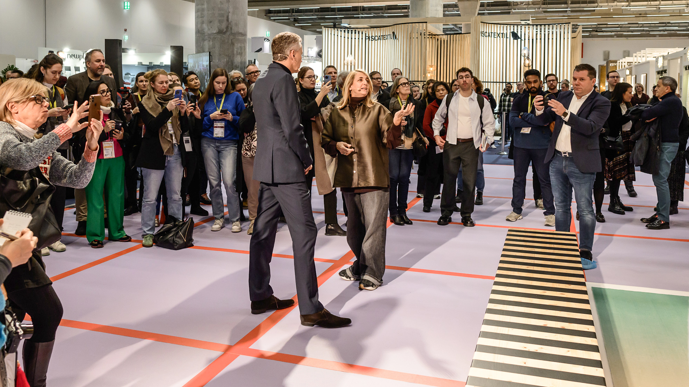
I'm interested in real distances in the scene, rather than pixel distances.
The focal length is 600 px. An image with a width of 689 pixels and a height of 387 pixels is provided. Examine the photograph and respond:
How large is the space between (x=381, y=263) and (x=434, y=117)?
2.98m

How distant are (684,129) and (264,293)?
5.45m

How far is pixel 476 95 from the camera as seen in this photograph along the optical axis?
20.6ft

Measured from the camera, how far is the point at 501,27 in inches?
499

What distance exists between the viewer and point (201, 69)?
358 inches

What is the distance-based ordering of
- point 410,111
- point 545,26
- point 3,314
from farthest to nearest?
1. point 545,26
2. point 410,111
3. point 3,314

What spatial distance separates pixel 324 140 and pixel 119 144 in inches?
89.0

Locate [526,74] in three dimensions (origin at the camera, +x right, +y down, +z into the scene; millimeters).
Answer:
(2053, -1344, 6760)

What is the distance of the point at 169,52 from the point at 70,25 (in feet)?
9.12

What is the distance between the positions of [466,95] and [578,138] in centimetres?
187

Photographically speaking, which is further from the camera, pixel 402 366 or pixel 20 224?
pixel 402 366

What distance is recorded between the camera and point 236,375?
2866mm

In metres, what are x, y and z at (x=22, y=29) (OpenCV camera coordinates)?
(-8.47, -4.32, 15.98)

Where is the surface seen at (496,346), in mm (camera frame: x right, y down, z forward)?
(573, 578, 2280)

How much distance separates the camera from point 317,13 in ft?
89.5

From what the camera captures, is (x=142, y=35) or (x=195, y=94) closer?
(x=195, y=94)

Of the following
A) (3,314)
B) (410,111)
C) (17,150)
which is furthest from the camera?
(410,111)

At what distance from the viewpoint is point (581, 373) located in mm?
2052

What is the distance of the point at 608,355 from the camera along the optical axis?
10.4 feet

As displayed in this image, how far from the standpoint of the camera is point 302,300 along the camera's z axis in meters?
3.44

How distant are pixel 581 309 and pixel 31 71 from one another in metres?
4.86

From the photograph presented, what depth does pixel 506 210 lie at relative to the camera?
23.8ft

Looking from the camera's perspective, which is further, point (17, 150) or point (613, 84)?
point (613, 84)
